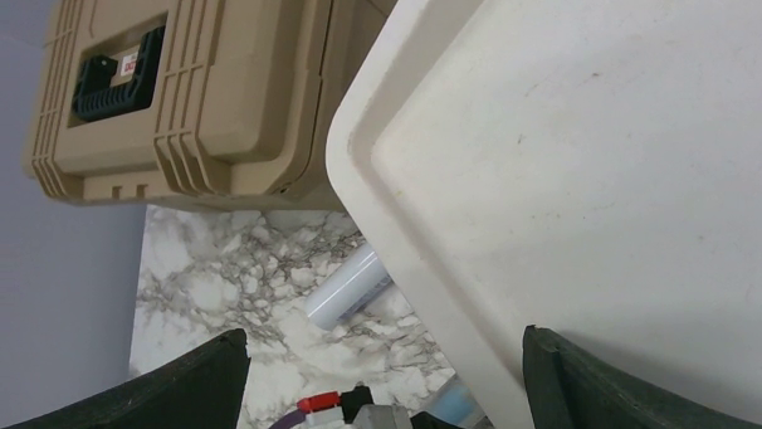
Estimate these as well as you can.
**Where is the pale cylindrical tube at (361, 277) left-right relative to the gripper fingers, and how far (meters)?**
0.035 m left to line up with the pale cylindrical tube at (361, 277).

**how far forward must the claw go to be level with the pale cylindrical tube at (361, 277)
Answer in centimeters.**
About 21.4 cm, forward only.

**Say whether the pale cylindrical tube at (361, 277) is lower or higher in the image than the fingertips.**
In the image, the pale cylindrical tube at (361, 277) appears higher than the fingertips.

